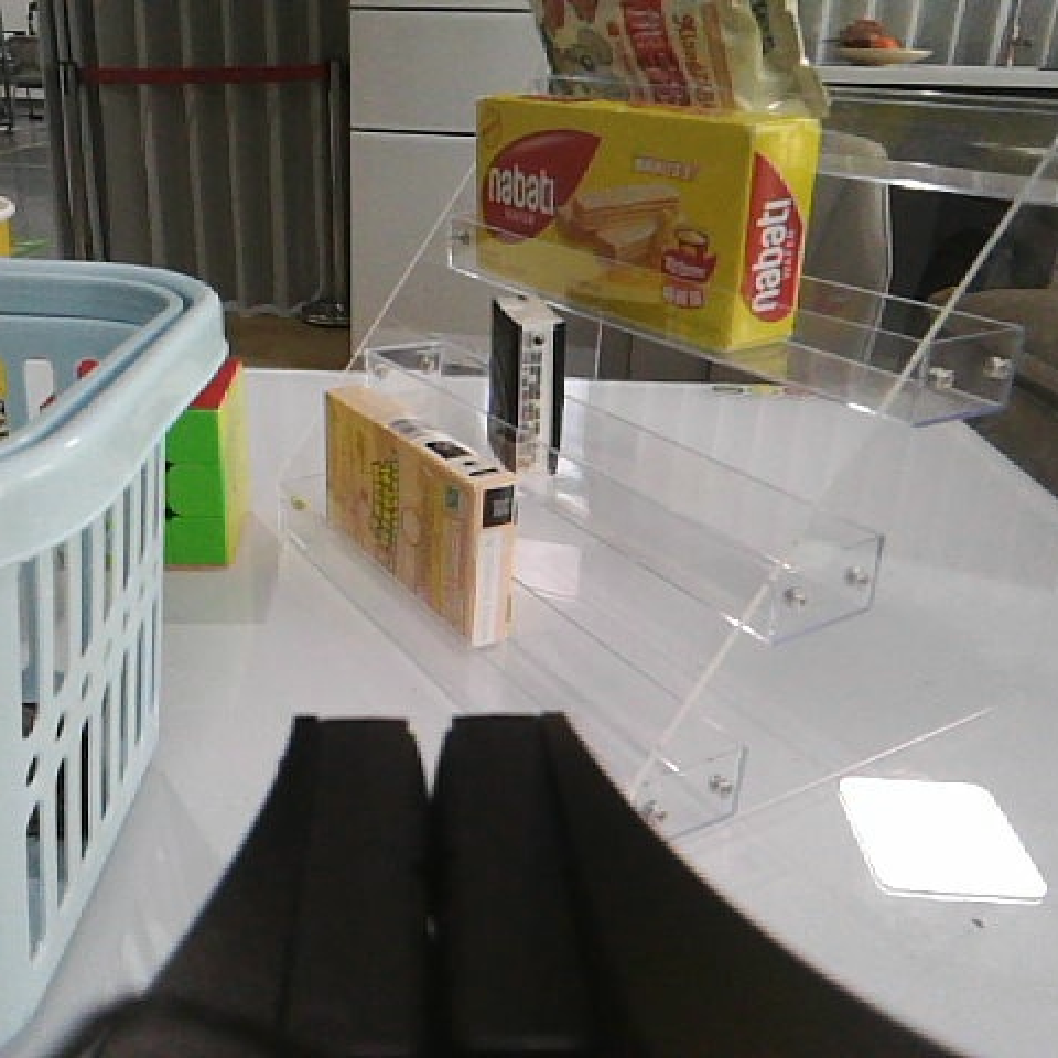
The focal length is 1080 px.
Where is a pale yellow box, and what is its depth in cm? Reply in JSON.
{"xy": [660, 219], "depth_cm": 46.6}
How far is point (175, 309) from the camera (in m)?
0.35
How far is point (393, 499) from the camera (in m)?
0.54
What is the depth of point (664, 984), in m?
0.07
